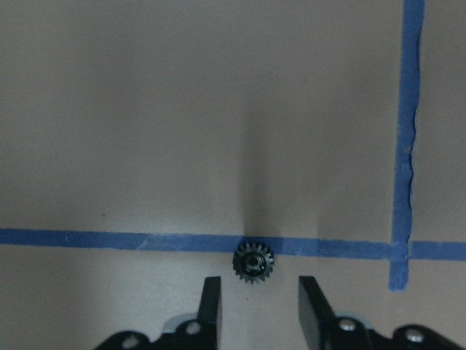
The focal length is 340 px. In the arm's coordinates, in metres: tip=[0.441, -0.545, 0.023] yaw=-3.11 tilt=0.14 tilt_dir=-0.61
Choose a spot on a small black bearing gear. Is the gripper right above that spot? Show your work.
Small black bearing gear: pixel (253, 258)
Where the gripper would land: (261, 280)
Gap right in the picture ≈ -0.005 m
Gap up in the picture ≈ 0.012 m
Picture right, in the arm's axes = (cos(yaw), sin(yaw)) = (cos(-3.11), sin(-3.11)) = (-1.000, -0.032)
Picture up, in the arm's axes = (-sin(yaw), cos(yaw)) = (0.032, -1.000)
Move = gap right × picture right + gap up × picture up = -0.005 × (-1.000, -0.032) + 0.012 × (0.032, -1.000) = (0.005, -0.012) m
Target = tip + move = (0.441, -0.545) + (0.005, -0.012) = (0.446, -0.557) m
Length of the move = √(0.005² + (-0.012)²) = 0.013 m
Lined up (within 0.02 m)? 0.013 < 0.02, so yes
